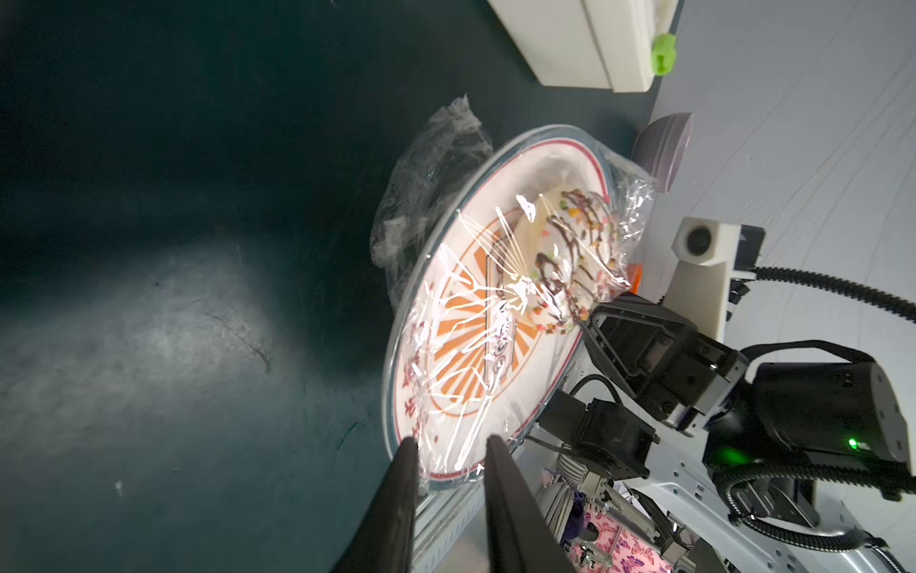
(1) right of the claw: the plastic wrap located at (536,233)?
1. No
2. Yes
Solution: 2
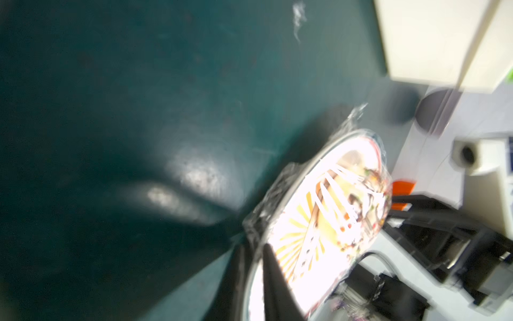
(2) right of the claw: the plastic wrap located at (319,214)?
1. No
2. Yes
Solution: 2
